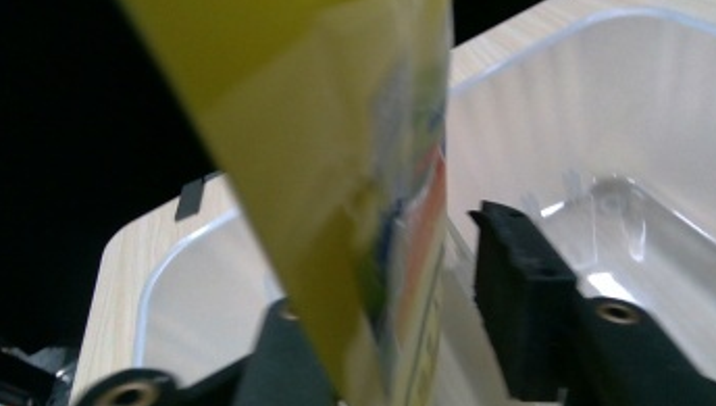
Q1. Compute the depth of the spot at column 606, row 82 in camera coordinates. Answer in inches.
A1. Roughly 8.2 inches.

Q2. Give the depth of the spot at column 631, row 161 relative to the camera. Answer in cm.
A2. Roughly 23.0 centimetres.

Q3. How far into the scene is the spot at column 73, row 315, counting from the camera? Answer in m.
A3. Roughly 1.098 metres.

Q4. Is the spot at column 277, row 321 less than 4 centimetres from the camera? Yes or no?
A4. No.

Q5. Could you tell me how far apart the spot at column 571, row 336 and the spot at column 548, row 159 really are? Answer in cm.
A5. Roughly 17.7 centimetres.

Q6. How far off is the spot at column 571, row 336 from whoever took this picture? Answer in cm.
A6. Roughly 7.0 centimetres.

